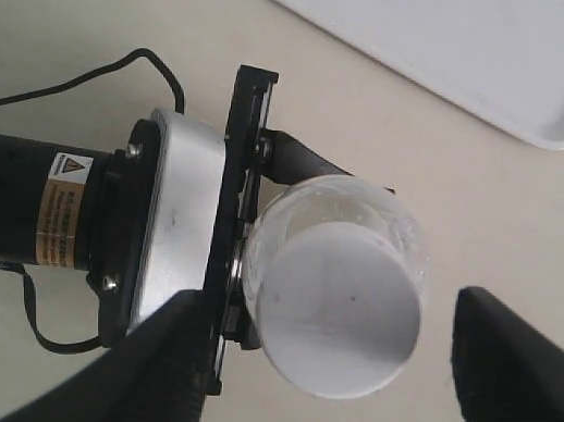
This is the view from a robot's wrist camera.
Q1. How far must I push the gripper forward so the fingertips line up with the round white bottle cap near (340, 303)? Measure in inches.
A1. That'd be 0.2in.

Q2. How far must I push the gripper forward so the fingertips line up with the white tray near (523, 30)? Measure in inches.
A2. That'd be 11.4in.

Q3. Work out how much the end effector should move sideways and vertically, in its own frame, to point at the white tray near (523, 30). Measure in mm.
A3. It's 139mm to the right and 39mm up in the gripper's frame.

